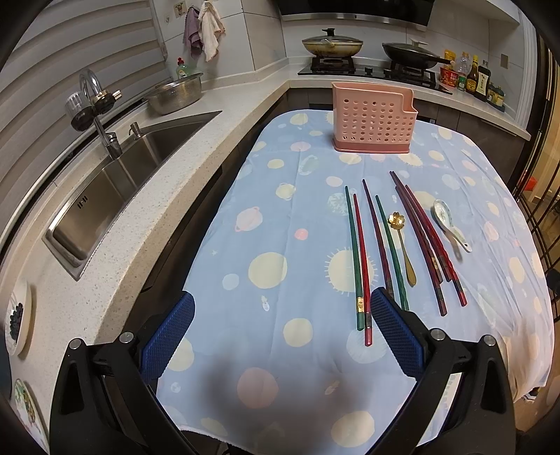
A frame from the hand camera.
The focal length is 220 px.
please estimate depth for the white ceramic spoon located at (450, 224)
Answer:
About 27.4 centimeters.
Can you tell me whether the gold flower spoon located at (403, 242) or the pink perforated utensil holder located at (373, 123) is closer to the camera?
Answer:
The gold flower spoon.
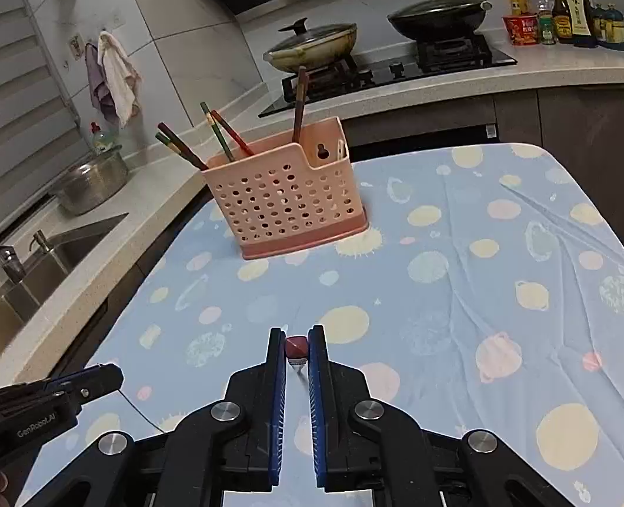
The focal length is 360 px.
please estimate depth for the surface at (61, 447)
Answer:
About 31.6 centimeters.
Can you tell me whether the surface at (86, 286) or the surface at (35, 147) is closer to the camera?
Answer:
The surface at (86, 286).
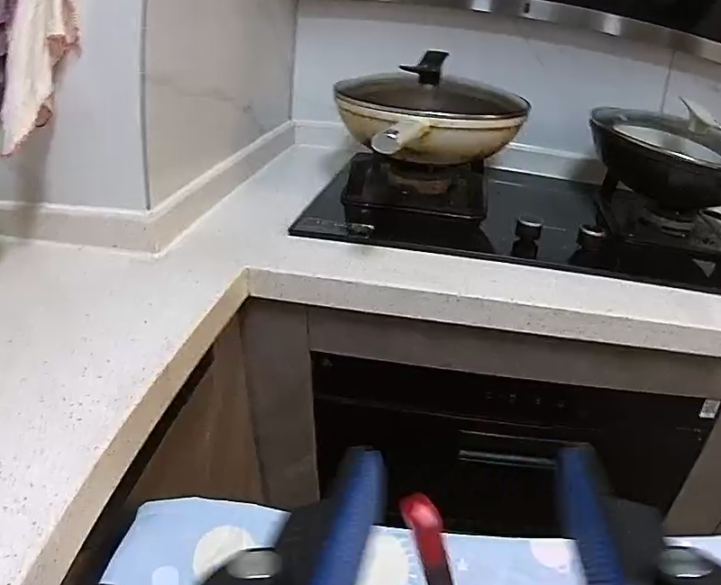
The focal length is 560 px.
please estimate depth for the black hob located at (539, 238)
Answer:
About 78.4 centimeters.
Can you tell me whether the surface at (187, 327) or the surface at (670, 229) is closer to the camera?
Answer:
The surface at (187, 327).
